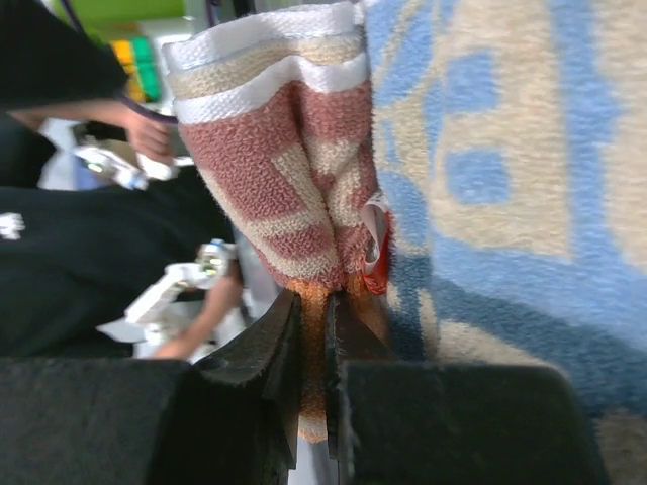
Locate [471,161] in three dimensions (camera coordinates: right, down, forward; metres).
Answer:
(0.026, -0.015, 0.073)

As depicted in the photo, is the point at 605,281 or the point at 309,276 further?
the point at 309,276

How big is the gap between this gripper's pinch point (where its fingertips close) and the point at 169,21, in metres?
1.046

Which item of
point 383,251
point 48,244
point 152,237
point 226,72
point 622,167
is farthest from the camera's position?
point 152,237

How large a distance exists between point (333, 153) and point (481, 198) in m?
0.048

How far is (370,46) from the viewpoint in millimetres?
102

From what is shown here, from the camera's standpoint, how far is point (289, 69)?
0.337ft

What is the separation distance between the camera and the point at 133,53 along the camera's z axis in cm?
186.6

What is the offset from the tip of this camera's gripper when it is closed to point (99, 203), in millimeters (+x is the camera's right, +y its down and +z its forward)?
(-519, -102, 743)

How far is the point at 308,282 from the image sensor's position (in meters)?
0.121

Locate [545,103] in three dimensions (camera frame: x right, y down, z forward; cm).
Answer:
(3.3, -2.1, 6.1)

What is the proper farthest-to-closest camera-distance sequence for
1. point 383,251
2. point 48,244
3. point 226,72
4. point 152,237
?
1. point 152,237
2. point 48,244
3. point 383,251
4. point 226,72

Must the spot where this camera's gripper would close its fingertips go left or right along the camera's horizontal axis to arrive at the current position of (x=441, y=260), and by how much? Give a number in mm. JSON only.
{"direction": "right", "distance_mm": 29}

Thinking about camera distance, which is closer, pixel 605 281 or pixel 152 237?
pixel 605 281

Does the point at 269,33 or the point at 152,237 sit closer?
the point at 269,33

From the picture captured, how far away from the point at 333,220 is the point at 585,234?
70 millimetres

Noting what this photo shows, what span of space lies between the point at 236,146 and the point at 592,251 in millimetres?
81

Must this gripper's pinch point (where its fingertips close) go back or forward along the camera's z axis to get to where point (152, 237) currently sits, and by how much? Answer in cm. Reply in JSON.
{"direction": "forward", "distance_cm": 78.7}

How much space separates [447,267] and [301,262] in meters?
0.047

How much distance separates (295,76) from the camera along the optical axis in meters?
0.105

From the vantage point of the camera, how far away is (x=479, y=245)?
0.077 m

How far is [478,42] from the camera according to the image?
0.218ft

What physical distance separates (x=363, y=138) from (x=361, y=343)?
0.056 meters

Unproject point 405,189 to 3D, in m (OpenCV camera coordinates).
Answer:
(0.020, -0.013, 0.104)

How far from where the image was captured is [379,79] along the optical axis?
0.335 ft

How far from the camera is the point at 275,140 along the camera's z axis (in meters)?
0.103

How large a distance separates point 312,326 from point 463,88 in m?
0.077
